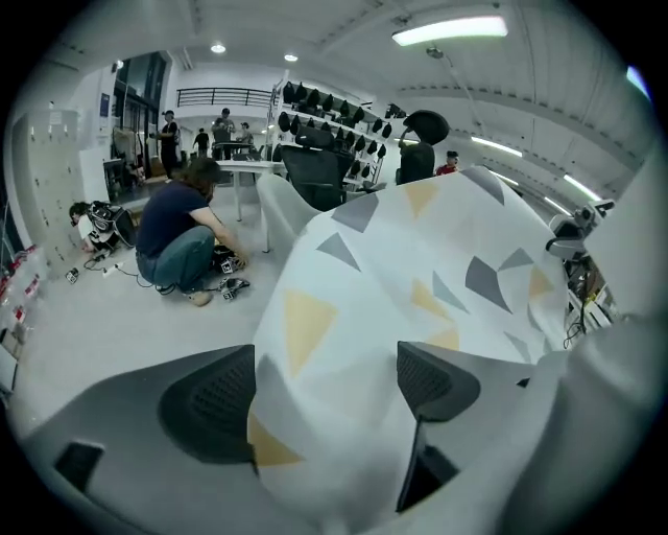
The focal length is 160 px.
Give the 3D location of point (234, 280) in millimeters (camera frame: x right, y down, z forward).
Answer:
(-665, 87, 967)

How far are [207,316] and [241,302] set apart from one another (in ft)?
0.771

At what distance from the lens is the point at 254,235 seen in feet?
5.275

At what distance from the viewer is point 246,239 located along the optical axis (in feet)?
4.996

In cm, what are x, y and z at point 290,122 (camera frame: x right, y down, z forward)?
(-52.8, -182.6, 153.6)

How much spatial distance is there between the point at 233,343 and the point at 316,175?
1249 millimetres

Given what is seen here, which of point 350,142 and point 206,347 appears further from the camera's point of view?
point 350,142

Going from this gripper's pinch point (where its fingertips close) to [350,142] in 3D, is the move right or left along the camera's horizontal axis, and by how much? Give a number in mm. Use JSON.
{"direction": "right", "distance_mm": 265}

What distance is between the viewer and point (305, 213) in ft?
1.720

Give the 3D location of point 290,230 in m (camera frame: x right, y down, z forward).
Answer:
(-0.073, -0.065, 0.264)

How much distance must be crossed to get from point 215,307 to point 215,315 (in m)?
0.057

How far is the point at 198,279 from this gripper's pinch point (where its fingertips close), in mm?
1188

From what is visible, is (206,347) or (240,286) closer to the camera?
(206,347)

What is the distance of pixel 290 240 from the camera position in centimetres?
25.8

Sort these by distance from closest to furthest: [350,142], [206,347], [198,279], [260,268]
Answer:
[206,347] → [198,279] → [260,268] → [350,142]

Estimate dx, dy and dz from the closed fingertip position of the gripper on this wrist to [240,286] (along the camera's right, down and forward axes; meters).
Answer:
(-0.636, 0.078, 0.874)

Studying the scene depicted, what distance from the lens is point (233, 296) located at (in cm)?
94.3

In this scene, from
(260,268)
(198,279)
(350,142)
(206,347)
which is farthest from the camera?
(350,142)

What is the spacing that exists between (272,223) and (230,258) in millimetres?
954

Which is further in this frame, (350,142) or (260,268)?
(350,142)

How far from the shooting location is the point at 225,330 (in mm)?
771

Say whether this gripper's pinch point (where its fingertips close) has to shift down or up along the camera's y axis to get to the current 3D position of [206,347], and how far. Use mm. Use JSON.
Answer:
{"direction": "down", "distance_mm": 379}

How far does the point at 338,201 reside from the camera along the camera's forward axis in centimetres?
127.1

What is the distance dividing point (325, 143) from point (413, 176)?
81.9 cm

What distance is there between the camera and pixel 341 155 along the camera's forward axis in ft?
5.695

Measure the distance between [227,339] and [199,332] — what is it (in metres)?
0.178

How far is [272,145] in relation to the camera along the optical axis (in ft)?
5.447
